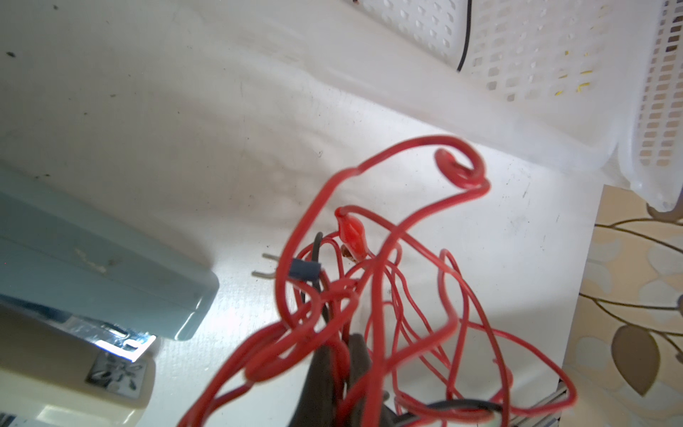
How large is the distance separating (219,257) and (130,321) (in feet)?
0.163

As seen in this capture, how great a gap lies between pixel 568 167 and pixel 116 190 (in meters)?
0.229

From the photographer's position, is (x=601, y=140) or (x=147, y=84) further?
(x=601, y=140)

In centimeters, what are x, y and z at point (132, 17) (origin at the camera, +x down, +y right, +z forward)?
(-8.6, -9.8, 11.1)

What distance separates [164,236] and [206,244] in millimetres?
20

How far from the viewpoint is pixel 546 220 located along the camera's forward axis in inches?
13.81

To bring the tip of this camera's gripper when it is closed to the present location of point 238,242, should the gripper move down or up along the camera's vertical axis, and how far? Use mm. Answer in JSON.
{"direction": "up", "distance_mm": 34}

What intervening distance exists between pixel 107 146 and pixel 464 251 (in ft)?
0.976

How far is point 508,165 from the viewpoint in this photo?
28.1 cm

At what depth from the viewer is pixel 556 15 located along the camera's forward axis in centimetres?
16.3

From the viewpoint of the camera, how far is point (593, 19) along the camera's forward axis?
0.149 metres

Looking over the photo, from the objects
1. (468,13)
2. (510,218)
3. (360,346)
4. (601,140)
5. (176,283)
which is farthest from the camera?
(510,218)

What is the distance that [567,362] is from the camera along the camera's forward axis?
20.36 inches

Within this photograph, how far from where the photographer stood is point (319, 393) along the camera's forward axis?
2.57 inches

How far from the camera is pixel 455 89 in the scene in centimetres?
7.3

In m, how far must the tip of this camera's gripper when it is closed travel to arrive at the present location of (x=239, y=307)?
0.089

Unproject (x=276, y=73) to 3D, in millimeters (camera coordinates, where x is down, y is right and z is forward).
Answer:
(-79, -39, 145)

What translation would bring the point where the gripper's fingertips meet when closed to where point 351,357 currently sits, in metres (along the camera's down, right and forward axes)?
(-0.006, 0.004, -0.015)

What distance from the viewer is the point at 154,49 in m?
0.117

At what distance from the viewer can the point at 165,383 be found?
0.140 m

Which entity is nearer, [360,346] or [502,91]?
[360,346]

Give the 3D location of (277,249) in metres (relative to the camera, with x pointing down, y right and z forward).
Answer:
(0.023, -0.043, 0.160)

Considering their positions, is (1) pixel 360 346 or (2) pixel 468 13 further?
(2) pixel 468 13

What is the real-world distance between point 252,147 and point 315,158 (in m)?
0.041

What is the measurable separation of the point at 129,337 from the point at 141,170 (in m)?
0.074

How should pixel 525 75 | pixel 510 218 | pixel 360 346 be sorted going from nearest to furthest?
pixel 360 346 → pixel 525 75 → pixel 510 218

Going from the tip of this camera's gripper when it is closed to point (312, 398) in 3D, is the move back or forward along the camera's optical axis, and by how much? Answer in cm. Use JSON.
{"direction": "back", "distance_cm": 3.0}
